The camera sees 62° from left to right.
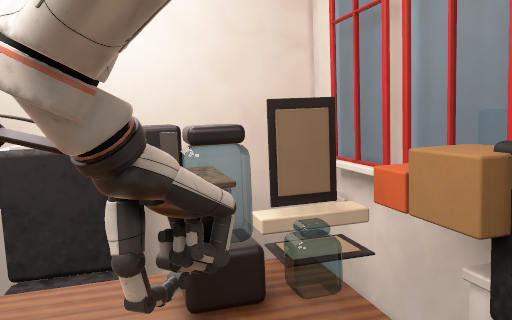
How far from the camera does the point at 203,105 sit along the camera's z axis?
290.3 cm

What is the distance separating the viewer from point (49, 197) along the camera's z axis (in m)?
1.63

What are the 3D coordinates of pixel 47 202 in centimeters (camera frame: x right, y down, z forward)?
(-80.6, 16.4, 163.1)

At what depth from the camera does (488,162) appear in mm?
1069

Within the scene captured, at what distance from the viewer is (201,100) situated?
289.6 cm

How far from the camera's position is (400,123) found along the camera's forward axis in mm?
2124

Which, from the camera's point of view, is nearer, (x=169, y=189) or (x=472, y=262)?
(x=169, y=189)

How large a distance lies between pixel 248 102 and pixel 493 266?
81.56 inches

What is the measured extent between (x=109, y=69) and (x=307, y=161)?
4.251 ft

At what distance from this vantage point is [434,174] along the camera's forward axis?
1231 mm

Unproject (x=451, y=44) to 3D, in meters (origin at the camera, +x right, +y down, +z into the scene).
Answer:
(0.758, -0.448, 1.637)

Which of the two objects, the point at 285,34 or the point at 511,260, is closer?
the point at 511,260

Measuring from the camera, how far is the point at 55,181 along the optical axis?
1632 millimetres

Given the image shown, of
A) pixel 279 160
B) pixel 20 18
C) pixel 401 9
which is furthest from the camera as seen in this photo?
pixel 401 9

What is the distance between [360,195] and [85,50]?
2450 mm

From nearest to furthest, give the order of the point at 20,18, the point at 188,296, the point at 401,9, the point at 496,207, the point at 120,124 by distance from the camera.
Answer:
the point at 20,18 < the point at 120,124 < the point at 188,296 < the point at 496,207 < the point at 401,9

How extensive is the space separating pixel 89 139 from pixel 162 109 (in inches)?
101.35

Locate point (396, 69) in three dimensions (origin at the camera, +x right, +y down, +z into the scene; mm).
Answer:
(707, -456, 2125)

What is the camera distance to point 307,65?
121.22 inches

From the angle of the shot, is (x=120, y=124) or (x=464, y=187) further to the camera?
(x=464, y=187)

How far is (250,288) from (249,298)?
0.02 meters

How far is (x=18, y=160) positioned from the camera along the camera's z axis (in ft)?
5.22

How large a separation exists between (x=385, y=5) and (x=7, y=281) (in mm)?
2747
